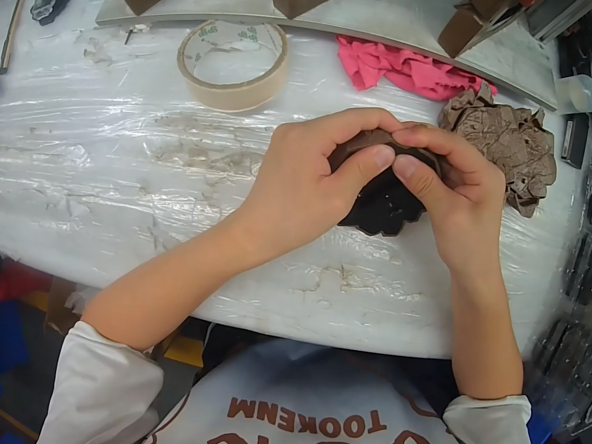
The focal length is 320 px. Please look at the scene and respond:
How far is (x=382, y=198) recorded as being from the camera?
23.4 centimetres

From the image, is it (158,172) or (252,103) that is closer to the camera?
(252,103)

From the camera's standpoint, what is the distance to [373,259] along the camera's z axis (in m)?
0.282

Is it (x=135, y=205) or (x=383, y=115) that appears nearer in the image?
(x=383, y=115)

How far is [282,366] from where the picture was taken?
346 millimetres

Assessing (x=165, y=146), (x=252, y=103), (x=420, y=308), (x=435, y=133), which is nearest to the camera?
(x=435, y=133)

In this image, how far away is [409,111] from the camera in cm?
25.5

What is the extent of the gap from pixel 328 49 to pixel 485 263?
0.212 meters

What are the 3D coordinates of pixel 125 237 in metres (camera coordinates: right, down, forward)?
(-0.168, 0.014, 0.281)

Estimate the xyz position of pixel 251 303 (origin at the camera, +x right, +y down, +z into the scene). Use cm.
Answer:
(-4.2, 7.8, 29.5)

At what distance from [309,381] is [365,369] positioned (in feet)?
0.241

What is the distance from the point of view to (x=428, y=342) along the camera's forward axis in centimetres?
30.2

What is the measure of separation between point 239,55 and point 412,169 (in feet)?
0.567

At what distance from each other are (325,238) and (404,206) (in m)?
0.079

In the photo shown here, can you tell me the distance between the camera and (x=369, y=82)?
0.238 meters

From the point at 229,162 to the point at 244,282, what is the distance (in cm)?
11.2

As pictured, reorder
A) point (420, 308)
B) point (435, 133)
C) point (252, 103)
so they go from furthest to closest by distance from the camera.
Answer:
point (420, 308) > point (252, 103) > point (435, 133)

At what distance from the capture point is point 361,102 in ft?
0.832

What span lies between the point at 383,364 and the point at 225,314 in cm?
20.8

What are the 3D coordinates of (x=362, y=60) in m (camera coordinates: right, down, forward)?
(0.057, -0.133, 0.234)

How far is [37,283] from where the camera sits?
0.618 m

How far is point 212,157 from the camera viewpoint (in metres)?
0.268
